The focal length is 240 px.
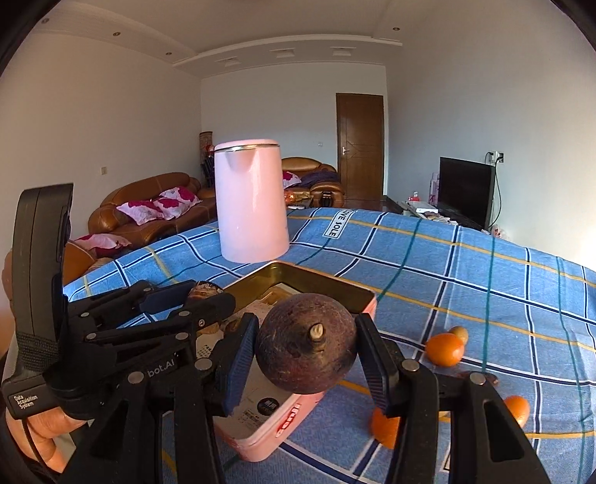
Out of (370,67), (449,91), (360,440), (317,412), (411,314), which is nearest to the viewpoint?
(360,440)

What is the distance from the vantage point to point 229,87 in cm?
372.7

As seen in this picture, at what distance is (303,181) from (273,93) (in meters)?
1.90

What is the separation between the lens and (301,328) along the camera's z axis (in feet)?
0.30

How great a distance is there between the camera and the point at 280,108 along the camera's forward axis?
12.633 feet

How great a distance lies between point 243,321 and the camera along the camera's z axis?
105mm

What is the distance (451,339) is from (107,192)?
3233 mm

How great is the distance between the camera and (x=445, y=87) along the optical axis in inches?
65.62

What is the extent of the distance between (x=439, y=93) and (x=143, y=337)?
284.9 cm

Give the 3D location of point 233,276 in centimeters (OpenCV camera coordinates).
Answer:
(-10.4, 5.5, 37.2)

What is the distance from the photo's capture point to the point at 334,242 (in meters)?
0.45

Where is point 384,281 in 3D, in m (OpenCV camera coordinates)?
(0.131, 0.059, 0.338)

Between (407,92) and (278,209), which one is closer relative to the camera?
(278,209)

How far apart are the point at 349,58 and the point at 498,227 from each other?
3796 mm

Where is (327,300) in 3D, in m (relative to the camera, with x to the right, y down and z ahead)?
(0.013, 0.026, 0.106)

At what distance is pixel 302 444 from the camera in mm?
128

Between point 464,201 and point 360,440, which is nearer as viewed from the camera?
point 360,440

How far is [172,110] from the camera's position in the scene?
3.12 m

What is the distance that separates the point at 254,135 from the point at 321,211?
4.10 m

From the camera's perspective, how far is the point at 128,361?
75mm

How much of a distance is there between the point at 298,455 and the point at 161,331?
0.422ft

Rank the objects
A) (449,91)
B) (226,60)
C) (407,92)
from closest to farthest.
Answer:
(449,91)
(407,92)
(226,60)

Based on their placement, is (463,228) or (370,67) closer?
(463,228)
